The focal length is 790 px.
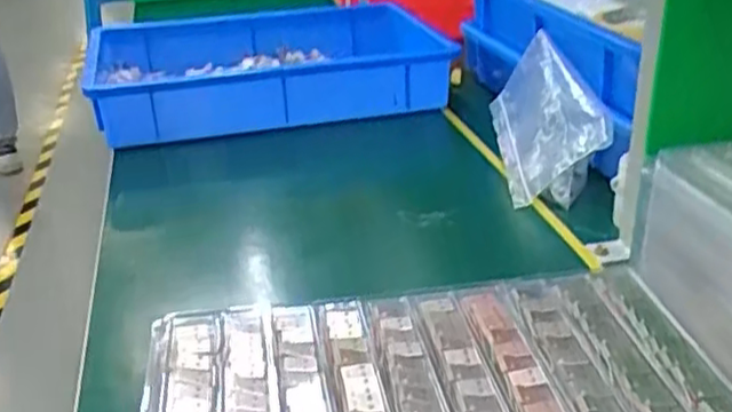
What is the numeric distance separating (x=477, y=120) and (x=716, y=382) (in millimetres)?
700

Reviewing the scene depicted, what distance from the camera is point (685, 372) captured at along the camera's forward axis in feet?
1.325

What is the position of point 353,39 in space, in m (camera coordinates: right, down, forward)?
(-0.017, -0.233, 1.113)

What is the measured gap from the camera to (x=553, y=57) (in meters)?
0.771

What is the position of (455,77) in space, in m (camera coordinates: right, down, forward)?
(0.120, -0.172, 1.064)

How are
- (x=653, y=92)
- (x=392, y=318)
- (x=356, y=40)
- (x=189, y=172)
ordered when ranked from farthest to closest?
(x=356, y=40) → (x=189, y=172) → (x=653, y=92) → (x=392, y=318)

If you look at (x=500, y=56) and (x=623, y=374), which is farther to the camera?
(x=500, y=56)

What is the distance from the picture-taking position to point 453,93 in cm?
103.4

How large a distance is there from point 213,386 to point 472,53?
700mm

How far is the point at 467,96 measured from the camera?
1.060m

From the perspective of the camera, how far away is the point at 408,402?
39.4cm

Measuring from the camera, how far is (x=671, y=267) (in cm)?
60.8

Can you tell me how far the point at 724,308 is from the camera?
64.0cm

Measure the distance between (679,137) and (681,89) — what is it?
4.6cm

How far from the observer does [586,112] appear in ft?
2.281

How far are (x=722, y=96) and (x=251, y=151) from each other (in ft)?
1.667

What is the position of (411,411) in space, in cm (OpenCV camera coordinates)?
(2.2, 10.0, 38.9)

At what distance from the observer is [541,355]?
421 mm

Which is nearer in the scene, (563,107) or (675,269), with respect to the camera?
(675,269)

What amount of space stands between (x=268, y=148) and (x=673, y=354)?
1.929ft

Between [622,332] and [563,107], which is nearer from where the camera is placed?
[622,332]

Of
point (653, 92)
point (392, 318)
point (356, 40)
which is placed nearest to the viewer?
point (392, 318)

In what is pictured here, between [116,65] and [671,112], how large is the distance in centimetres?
83.7
